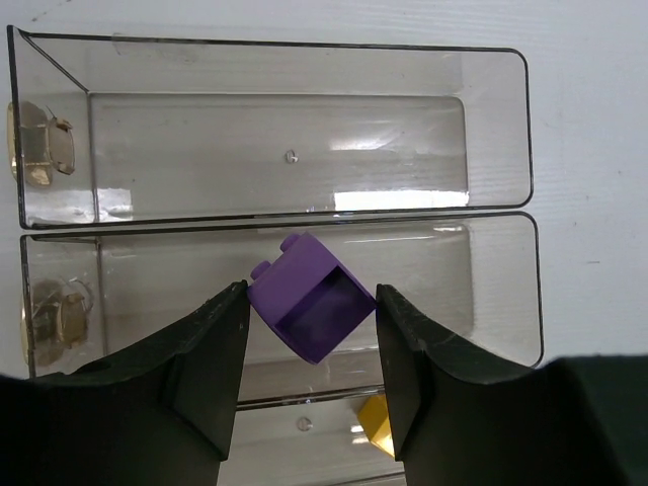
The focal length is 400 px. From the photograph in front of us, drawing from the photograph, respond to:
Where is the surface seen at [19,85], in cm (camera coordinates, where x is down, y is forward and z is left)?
(-6.8, 16.4, 12.8)

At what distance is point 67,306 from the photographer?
0.595 feet

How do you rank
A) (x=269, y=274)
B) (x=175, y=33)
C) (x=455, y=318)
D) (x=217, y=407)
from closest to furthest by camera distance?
(x=217, y=407) < (x=269, y=274) < (x=175, y=33) < (x=455, y=318)

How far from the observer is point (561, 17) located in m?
0.262

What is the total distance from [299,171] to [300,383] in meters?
0.125

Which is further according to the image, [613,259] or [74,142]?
[613,259]

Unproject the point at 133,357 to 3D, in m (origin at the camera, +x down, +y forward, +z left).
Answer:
(0.022, 0.080, 0.039)

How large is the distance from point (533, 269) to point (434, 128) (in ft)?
0.373

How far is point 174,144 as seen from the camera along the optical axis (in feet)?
0.726

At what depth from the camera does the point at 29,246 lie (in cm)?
15.8

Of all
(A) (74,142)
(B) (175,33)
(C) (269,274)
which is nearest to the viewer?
(C) (269,274)

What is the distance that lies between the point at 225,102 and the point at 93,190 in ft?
0.286

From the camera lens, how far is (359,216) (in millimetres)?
238

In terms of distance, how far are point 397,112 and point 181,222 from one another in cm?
14.3

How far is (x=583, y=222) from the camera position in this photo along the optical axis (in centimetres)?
26.6

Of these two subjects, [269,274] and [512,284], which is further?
[512,284]

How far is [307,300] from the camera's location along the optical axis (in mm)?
146

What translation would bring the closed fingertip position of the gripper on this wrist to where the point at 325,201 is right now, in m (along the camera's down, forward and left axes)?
(-0.044, 0.087, -0.005)

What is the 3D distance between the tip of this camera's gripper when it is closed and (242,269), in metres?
0.090

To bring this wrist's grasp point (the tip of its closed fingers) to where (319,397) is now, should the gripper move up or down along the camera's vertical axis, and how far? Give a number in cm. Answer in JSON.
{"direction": "down", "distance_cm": 5.0}

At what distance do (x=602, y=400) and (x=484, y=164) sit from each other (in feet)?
0.799

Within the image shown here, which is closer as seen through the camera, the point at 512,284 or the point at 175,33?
the point at 175,33

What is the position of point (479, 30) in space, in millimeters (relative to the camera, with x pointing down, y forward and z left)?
(-140, 252, -98)

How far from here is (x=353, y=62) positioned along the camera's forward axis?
20.3 cm

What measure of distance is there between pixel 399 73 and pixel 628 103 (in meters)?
0.175

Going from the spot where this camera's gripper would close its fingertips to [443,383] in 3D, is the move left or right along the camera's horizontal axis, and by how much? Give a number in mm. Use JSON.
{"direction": "right", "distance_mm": 25}

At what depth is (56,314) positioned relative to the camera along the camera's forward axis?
0.175 meters
